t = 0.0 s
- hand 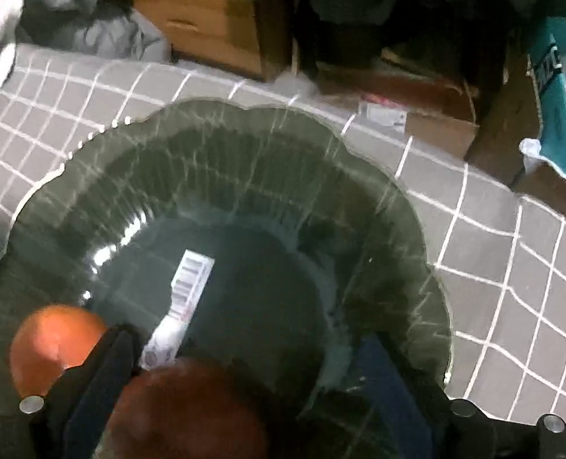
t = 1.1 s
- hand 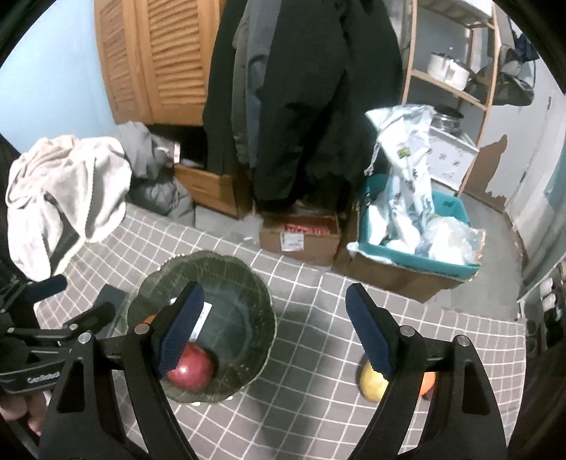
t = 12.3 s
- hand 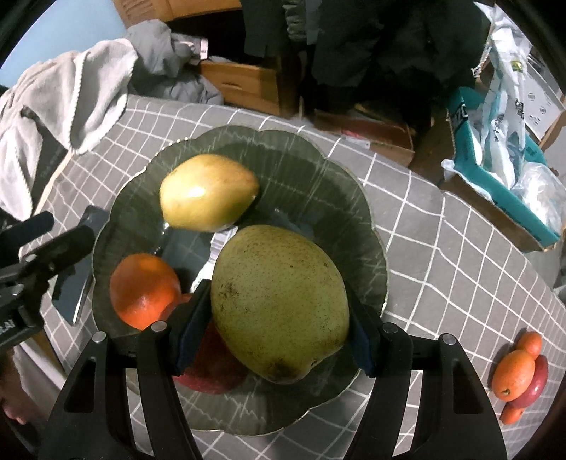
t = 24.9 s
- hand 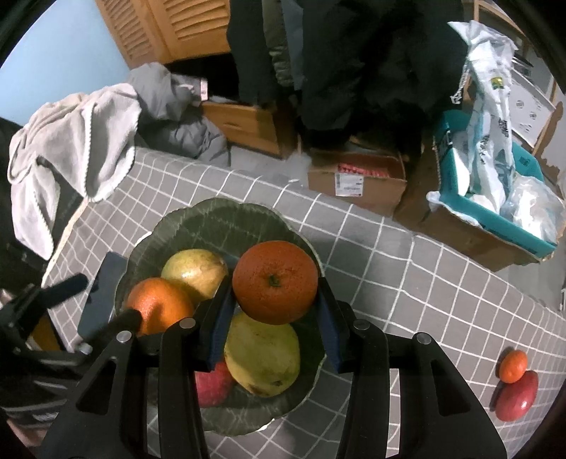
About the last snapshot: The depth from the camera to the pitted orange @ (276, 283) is 9 centimeters.
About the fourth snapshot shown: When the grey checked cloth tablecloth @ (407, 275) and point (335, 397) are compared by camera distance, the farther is the grey checked cloth tablecloth @ (407, 275).
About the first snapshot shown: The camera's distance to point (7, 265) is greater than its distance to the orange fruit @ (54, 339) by 4 centimeters.
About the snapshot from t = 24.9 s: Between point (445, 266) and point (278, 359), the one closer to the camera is point (278, 359).
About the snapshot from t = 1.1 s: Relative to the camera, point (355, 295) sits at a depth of 10 centimeters.
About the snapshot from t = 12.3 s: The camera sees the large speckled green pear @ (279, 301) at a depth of 8 centimeters.
